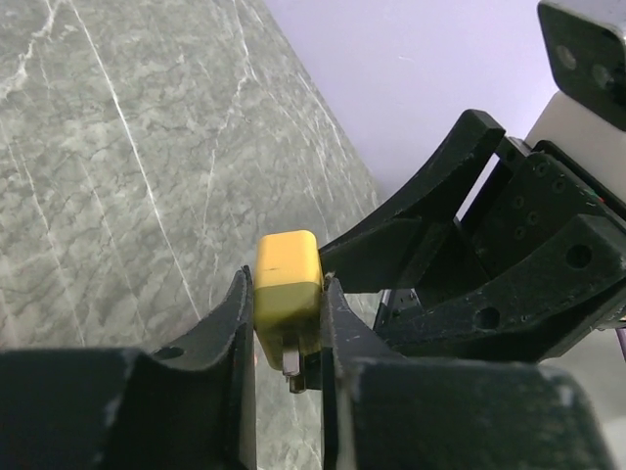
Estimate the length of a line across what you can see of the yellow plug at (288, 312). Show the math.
Actual size ~ 5.7 cm
Edge pixels: (288, 232), (288, 376)
Size in pixels = 376 - 232 = 144 px
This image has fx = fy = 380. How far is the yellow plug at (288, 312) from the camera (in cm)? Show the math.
Depth = focal length * actual size / size in pixels = 380 * 5.7 / 144 = 15.0 cm
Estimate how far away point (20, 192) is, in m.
0.203
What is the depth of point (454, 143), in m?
0.166
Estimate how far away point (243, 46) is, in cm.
47.9
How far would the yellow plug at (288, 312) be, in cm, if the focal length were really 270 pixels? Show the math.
Depth = focal length * actual size / size in pixels = 270 * 5.7 / 144 = 10.7 cm
